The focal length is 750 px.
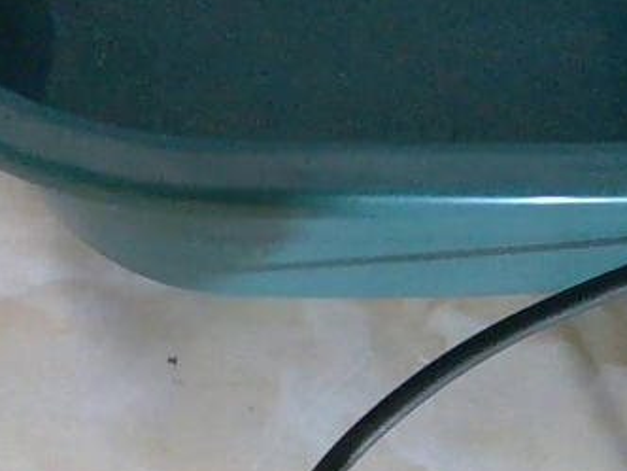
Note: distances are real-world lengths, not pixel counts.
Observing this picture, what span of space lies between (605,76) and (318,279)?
76 mm

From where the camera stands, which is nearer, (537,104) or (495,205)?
(495,205)

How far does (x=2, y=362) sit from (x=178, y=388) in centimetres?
3.0

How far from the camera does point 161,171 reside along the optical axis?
0.204 ft

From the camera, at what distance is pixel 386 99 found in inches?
5.59

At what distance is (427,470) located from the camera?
0.119 metres

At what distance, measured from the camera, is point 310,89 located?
5.57 inches

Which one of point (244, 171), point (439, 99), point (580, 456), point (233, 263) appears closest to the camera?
point (244, 171)

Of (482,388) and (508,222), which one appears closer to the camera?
(508,222)

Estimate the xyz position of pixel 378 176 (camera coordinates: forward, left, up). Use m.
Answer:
(0.064, -0.005, 0.005)

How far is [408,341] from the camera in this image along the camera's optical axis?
127 mm

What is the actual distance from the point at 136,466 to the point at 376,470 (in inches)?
1.53

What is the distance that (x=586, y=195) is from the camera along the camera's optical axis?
0.065 m

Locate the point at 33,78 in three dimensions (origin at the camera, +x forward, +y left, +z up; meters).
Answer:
(0.133, 0.050, 0.028)

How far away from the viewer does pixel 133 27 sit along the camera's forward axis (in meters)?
0.143

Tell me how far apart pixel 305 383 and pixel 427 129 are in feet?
0.171

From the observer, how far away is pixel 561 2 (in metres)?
0.152
